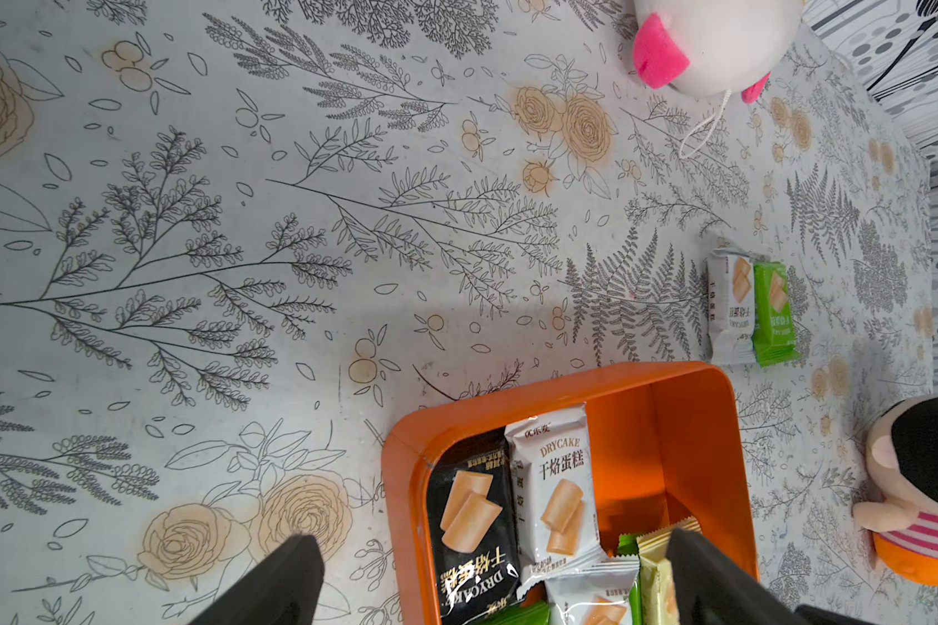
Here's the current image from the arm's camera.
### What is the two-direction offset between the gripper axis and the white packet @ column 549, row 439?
The sideways and vertical offset from the gripper's axis to the white packet @ column 549, row 439 is 30 millimetres right and 36 millimetres down.

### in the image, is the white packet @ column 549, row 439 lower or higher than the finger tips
In the image, the white packet @ column 549, row 439 appears higher than the finger tips.

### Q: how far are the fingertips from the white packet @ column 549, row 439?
Around 92 millimetres, I'd say.

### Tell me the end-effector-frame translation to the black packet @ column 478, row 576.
Go 4 millimetres left, 72 millimetres down and 39 millimetres forward.

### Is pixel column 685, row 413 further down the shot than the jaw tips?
No.

